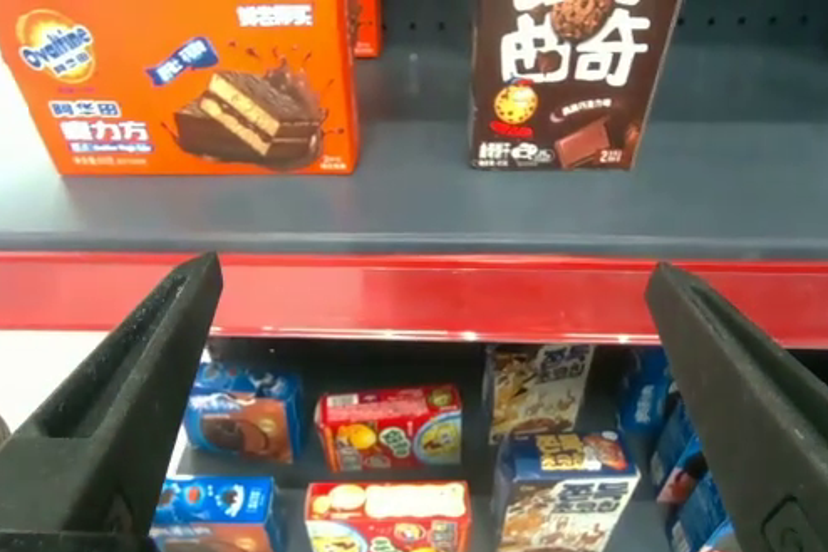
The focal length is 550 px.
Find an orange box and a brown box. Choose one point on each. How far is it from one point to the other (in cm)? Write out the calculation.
Orange box: pixel (176, 86), depth ≈ 27.8 cm
Brown box: pixel (567, 52), depth ≈ 26.4 cm
Gap in the image plane ≈ 19.4 cm
Depth gap = 27.8 - 26.4 = 1.4 cm
Total distance = √(gap in the image plane² + depth gap²) = √(19.4² + 1.4²) = 19.5 cm
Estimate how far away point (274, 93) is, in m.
0.276
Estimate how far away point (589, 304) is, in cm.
25.8
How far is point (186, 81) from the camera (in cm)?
27.5
